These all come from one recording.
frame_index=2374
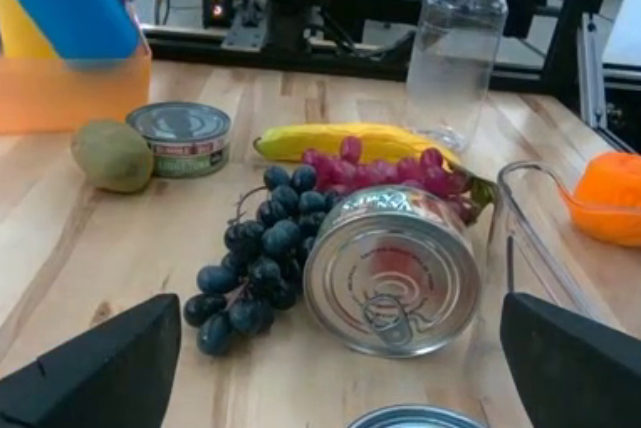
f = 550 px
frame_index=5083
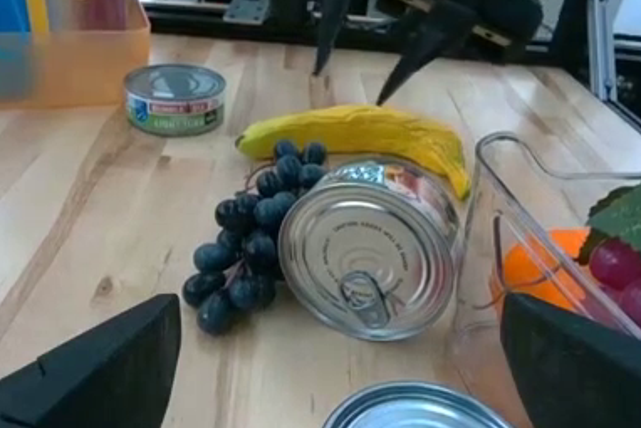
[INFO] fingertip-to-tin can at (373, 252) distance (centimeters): 14.1
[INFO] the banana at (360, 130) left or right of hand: right
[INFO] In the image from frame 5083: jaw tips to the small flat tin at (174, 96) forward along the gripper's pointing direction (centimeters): 35.7
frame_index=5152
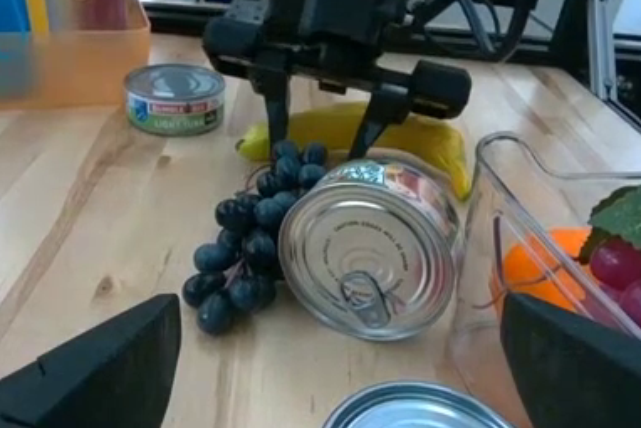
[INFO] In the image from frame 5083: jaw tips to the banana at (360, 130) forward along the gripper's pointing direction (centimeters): 33.9
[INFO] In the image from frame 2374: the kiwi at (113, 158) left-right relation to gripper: left
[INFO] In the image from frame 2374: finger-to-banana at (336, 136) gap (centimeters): 36.2
